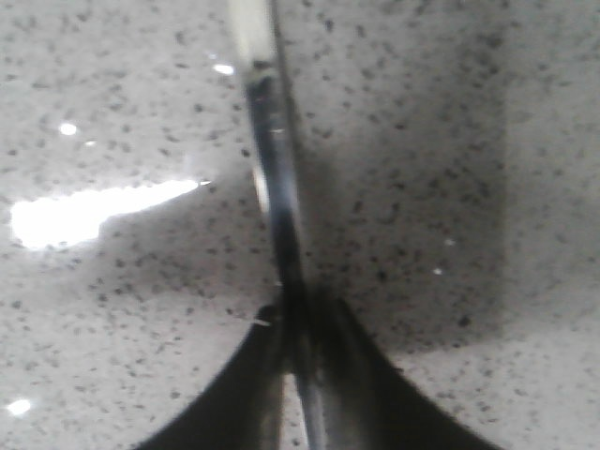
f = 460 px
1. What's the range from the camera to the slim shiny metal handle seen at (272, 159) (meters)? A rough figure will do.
about 0.11 m
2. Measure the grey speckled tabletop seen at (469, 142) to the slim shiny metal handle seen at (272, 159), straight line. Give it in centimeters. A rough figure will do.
about 5 cm
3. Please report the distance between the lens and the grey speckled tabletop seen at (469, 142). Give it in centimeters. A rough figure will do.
about 11 cm
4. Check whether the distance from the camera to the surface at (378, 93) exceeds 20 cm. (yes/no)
no
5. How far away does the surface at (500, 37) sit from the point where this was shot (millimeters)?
about 103 mm
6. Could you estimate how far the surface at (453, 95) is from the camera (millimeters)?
about 107 mm
